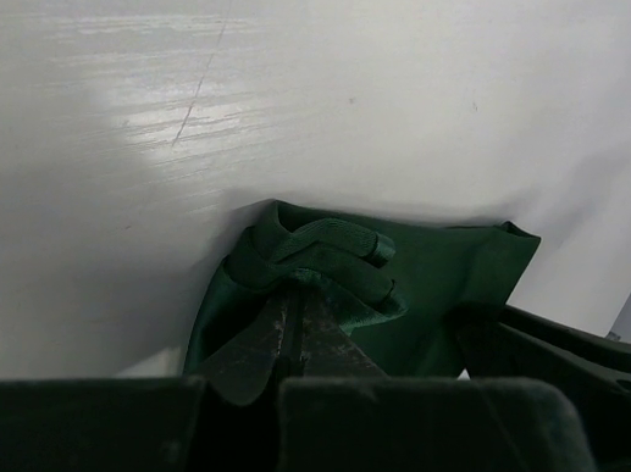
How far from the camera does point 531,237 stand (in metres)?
0.230

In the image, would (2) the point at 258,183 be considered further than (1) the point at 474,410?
Yes

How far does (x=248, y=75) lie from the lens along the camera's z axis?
4.33 inches

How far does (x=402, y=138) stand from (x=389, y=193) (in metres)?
0.020

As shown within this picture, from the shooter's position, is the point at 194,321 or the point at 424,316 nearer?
the point at 194,321

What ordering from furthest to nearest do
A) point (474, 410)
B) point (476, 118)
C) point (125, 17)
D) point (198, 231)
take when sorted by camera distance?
point (476, 118) > point (198, 231) > point (125, 17) > point (474, 410)

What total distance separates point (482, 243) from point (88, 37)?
178mm

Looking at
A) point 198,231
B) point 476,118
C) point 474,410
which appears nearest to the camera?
point 474,410

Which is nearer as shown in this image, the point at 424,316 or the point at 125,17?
the point at 125,17

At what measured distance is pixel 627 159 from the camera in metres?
0.314

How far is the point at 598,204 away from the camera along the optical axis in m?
0.320

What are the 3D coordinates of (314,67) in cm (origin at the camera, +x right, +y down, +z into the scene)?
(0.0, -4.2, 12.1)

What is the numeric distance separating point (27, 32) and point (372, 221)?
0.364 ft

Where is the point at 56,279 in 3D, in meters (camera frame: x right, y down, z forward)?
(-0.057, 0.010, 0.105)

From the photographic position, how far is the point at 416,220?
18.6 cm

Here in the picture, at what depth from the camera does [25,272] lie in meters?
0.100

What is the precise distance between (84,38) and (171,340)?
0.082 m

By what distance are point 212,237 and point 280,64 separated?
47 mm

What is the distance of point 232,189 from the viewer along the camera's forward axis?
123 millimetres

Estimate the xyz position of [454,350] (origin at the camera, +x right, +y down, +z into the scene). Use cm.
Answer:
(6.9, 5.7, 23.7)

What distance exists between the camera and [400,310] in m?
0.162

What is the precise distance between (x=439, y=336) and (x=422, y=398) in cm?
20.6

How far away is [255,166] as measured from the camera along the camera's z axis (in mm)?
124
